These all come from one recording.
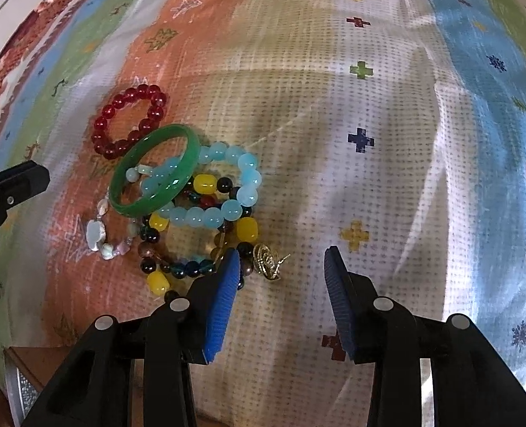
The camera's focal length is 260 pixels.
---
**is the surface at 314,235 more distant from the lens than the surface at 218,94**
Nope.

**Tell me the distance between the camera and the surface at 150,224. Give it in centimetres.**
15.3 cm.

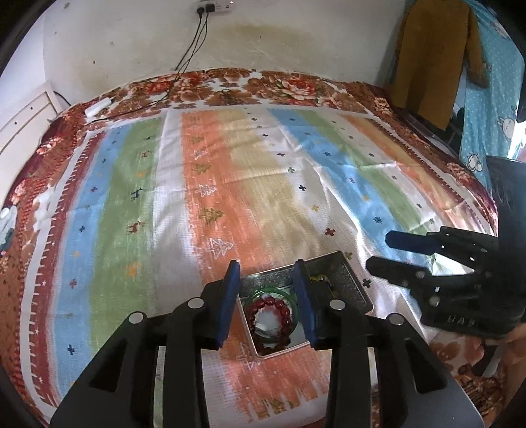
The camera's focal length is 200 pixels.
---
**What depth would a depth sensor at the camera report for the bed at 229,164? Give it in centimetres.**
43.6 cm.

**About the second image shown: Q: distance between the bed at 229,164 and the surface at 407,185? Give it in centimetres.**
50.7 cm.

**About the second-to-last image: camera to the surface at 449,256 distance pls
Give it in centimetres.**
11.5 cm.

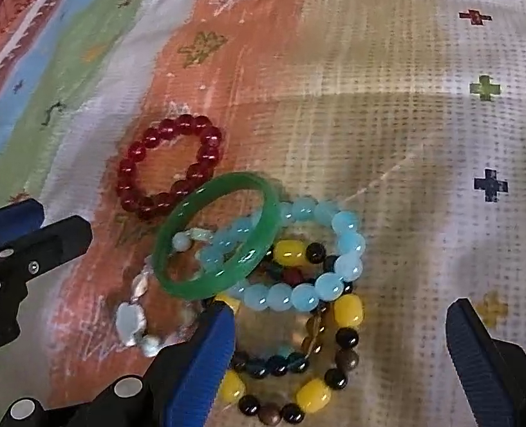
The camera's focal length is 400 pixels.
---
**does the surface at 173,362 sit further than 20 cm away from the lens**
Nope.

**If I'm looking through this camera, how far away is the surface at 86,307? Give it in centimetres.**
21.2 cm.

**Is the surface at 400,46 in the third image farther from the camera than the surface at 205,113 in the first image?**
Yep.

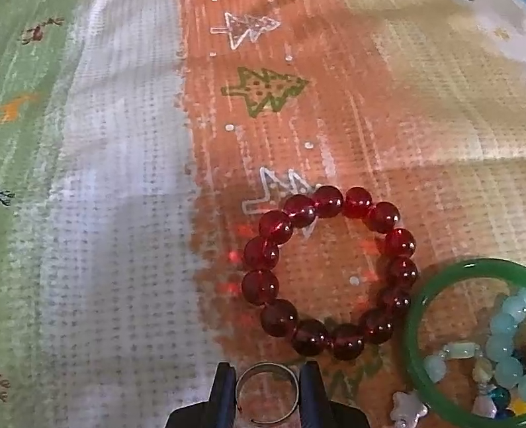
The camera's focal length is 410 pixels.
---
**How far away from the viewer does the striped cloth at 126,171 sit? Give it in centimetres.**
17.3 cm.

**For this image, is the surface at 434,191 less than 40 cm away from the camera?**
Yep.

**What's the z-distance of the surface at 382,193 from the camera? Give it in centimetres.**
17.2 cm.

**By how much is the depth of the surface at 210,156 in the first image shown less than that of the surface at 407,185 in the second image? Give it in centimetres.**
33.6 cm.

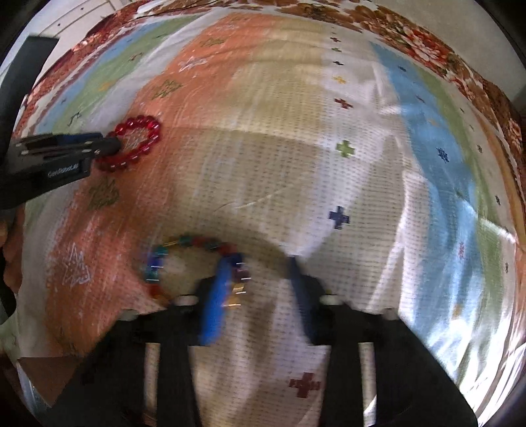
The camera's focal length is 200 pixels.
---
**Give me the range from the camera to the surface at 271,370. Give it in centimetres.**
9.5 cm.

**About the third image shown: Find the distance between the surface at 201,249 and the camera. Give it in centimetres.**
19.3 cm.

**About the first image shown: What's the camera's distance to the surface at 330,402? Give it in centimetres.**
10.8 cm.

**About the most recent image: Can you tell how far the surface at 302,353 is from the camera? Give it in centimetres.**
9.9 cm.

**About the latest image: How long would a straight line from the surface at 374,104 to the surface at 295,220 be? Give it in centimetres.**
16.9 cm.

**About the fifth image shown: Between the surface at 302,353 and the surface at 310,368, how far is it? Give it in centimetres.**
1.3 cm.

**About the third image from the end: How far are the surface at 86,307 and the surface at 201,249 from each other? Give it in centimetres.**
8.5 cm.

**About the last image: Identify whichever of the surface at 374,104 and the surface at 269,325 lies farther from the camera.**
The surface at 374,104.

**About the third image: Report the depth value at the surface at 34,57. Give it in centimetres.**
40.2 cm.

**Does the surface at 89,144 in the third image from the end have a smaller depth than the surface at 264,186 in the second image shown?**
Yep.

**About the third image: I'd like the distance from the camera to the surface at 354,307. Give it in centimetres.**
15.7 cm.

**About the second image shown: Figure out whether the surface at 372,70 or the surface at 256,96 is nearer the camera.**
The surface at 256,96.

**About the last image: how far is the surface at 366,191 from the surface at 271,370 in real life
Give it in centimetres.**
13.7 cm.

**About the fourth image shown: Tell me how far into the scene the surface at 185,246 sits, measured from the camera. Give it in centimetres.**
15.5 cm.

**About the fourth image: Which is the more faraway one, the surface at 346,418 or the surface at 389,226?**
The surface at 389,226.

